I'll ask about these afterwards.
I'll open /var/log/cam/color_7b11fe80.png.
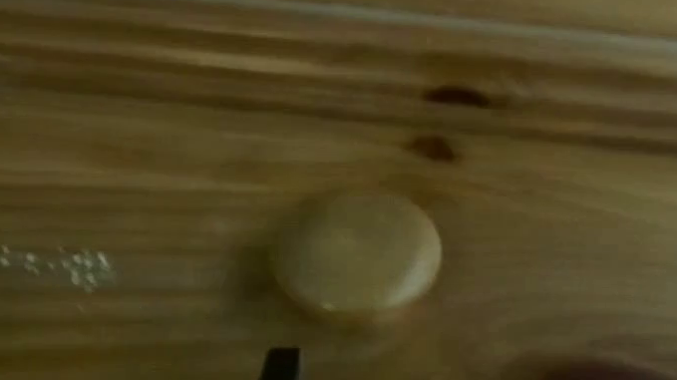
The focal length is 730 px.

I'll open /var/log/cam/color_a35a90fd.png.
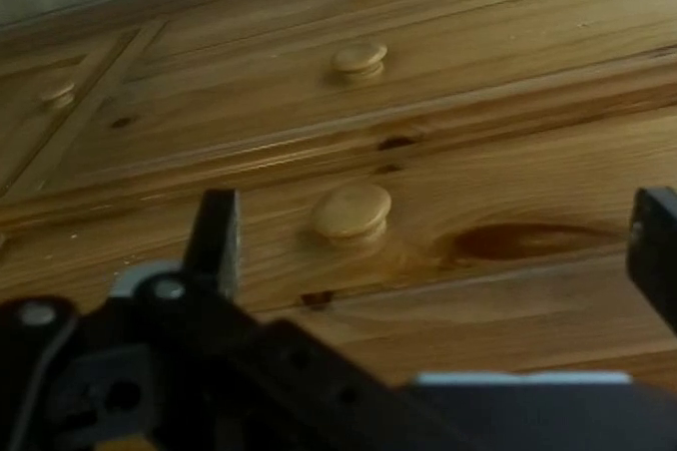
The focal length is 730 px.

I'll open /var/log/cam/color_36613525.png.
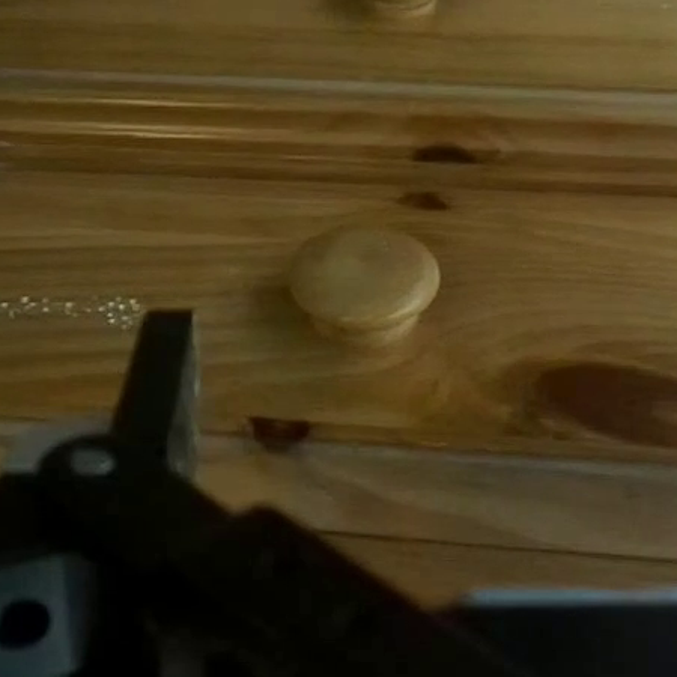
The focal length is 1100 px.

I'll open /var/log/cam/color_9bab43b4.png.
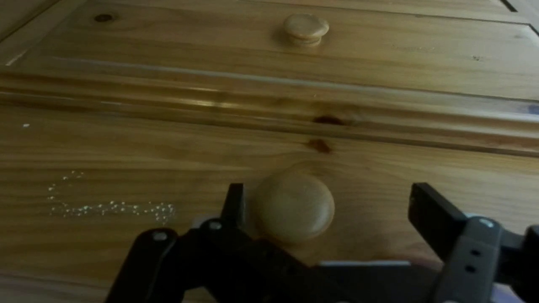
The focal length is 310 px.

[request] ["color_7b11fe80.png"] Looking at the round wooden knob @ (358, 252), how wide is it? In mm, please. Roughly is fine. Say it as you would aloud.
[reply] Forty-six millimetres
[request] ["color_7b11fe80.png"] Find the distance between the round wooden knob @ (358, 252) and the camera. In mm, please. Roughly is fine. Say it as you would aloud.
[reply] One hundred ninety-one millimetres
